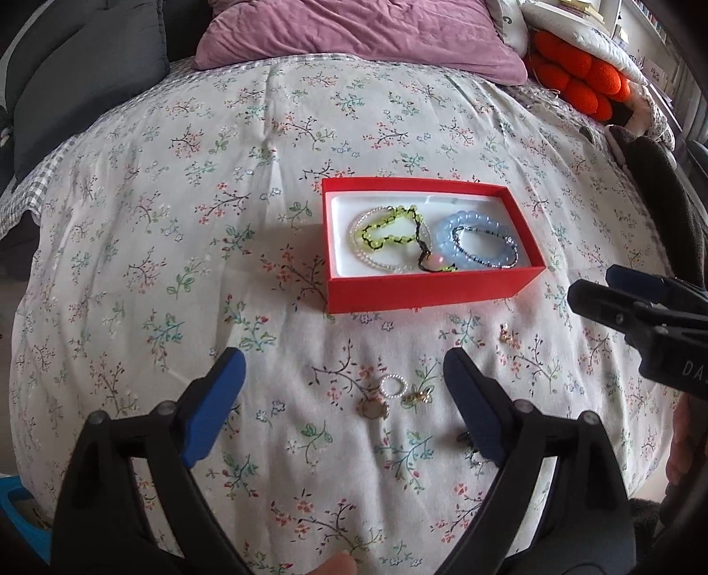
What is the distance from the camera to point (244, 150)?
29.3 centimetres

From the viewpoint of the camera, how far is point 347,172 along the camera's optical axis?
10.88 inches

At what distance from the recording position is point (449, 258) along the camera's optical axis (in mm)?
198

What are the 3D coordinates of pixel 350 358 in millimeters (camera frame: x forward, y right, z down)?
(195, 6, 58)

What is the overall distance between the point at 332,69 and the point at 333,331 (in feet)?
1.313

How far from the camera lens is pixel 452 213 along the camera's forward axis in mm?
216

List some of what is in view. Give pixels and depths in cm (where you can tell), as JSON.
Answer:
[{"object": "blue bead bracelet", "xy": [480, 245]}, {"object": "gold charm", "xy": [417, 394], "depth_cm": 18.5}, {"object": "round pendant", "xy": [373, 409], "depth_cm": 17.8}, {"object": "red box", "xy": [424, 289], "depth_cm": 18.6}, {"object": "small earring", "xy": [505, 334], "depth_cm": 20.3}, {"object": "small pearl ring", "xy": [393, 384]}]

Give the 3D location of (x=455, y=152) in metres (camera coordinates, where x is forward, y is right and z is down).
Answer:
(0.308, 0.148, -0.165)

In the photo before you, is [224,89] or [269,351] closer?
[269,351]

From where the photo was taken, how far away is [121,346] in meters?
0.182

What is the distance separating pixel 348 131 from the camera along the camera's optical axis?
0.996 ft

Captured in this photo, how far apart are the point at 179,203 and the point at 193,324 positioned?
0.471 feet

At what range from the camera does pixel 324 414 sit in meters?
0.174

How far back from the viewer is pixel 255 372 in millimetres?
182

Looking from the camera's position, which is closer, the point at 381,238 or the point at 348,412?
the point at 348,412

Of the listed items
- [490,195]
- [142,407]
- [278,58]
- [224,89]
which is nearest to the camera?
[142,407]

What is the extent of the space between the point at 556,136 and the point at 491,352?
17.45 inches

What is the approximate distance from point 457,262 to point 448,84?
14.96 inches
